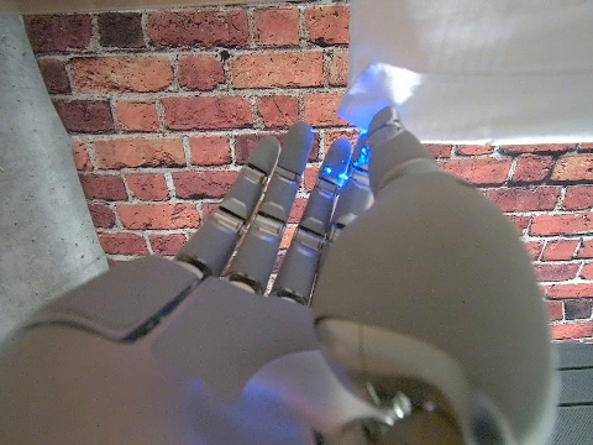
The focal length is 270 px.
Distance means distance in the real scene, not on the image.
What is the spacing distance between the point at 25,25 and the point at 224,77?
0.371m

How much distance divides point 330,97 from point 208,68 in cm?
25.0

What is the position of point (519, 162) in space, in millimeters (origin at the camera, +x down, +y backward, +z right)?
(-129, -622, 523)

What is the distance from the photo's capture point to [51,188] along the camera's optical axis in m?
0.680

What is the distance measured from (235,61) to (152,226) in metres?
0.403

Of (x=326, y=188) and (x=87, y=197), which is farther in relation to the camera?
(x=87, y=197)

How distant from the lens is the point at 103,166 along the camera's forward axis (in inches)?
25.04

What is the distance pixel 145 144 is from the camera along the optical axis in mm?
617

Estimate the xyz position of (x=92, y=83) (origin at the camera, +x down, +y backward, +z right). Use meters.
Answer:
(-0.255, -0.579, -0.405)

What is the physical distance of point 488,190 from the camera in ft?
2.117

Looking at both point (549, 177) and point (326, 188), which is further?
point (549, 177)

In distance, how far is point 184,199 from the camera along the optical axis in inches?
26.05

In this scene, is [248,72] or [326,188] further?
[248,72]

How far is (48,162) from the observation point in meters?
0.675

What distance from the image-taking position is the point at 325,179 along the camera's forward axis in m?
0.141

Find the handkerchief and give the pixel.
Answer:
(528, 67)

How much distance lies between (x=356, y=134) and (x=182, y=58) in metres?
0.376

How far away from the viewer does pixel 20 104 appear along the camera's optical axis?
0.622 meters
